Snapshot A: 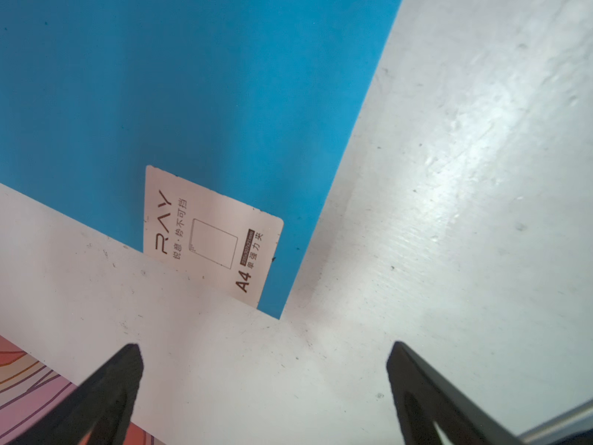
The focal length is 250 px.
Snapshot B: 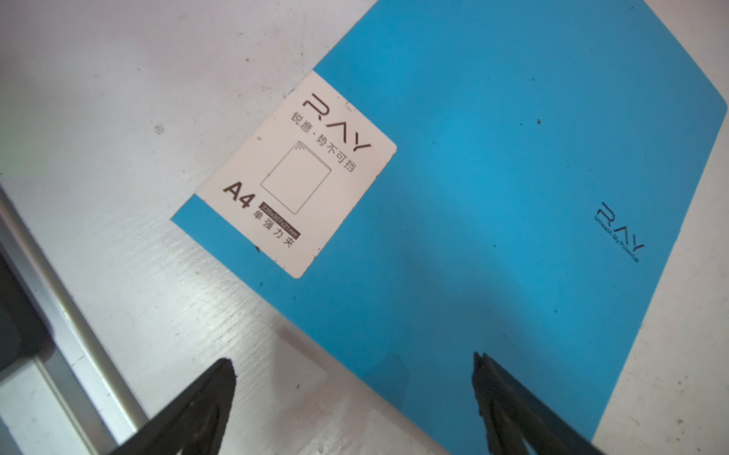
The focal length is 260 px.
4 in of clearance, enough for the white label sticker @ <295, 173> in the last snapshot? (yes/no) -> yes
